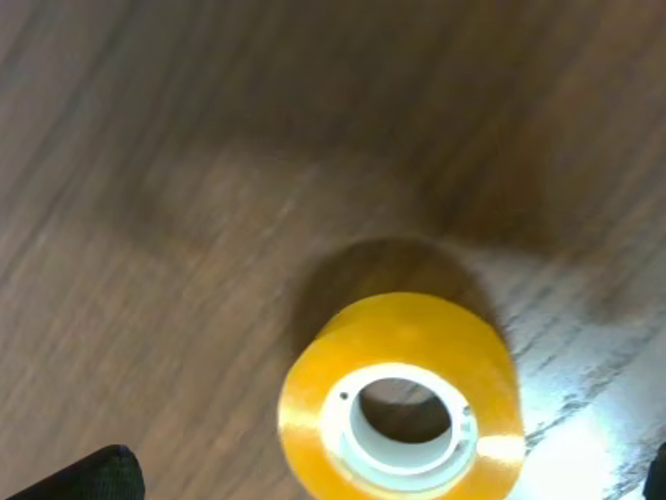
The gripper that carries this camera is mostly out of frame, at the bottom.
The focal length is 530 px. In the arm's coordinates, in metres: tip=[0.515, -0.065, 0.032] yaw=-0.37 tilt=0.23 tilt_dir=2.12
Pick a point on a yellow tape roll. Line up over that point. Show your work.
Yellow tape roll: at (408, 489)
Where the gripper would land: (417, 383)
Offset right in the image ≈ 0.000 m
Offset up in the image ≈ -0.020 m
Image right, in the arm's axes = (cos(yaw), sin(yaw)) = (cos(-0.37), sin(-0.37)) = (0.932, -0.362)
Image up, in the arm's axes = (-sin(yaw), cos(yaw)) = (0.362, 0.932)
Move = offset right * image right + offset up * image up = 0.000 * (0.932, -0.362) + (-0.020) * (0.362, 0.932) = (-0.007, -0.019) m
New position = tip + move = (0.515, -0.065) + (-0.007, -0.019) = (0.508, -0.084) m
Length of the move = sqrt((-0.007)^2 + (-0.019)^2) = 0.02025 m
Lined up before the move (within 0.02 m)? 0.02025 >= 0.02, so no
